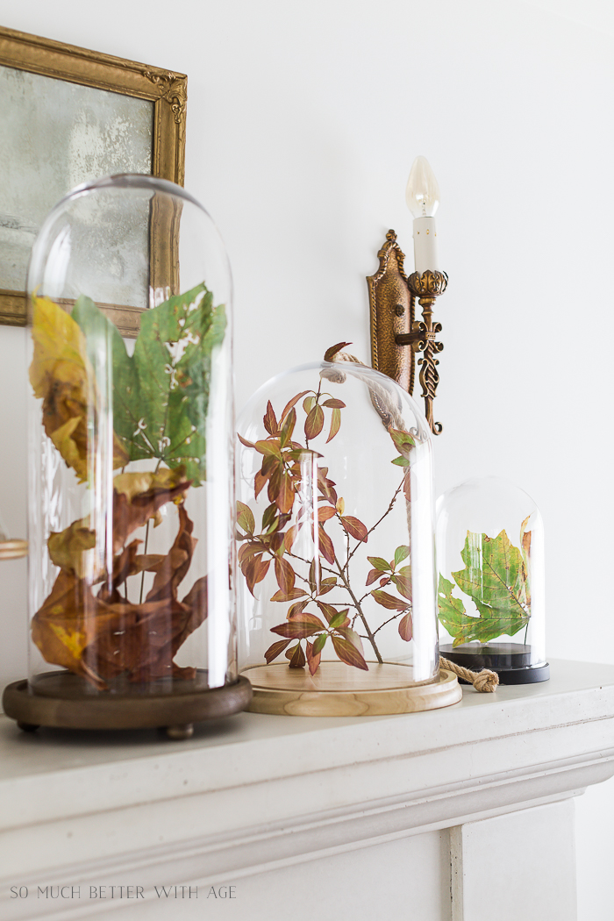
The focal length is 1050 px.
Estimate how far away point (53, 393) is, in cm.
84.2
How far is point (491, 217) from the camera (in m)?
1.40
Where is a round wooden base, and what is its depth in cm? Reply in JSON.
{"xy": [346, 689], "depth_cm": 92.9}
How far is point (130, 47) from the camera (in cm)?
112.4
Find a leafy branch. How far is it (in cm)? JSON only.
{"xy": [317, 526], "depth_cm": 97.7}
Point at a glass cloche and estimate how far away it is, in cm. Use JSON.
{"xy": [336, 546], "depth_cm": 106.9}
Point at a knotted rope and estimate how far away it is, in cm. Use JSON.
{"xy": [396, 421], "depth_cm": 104.1}
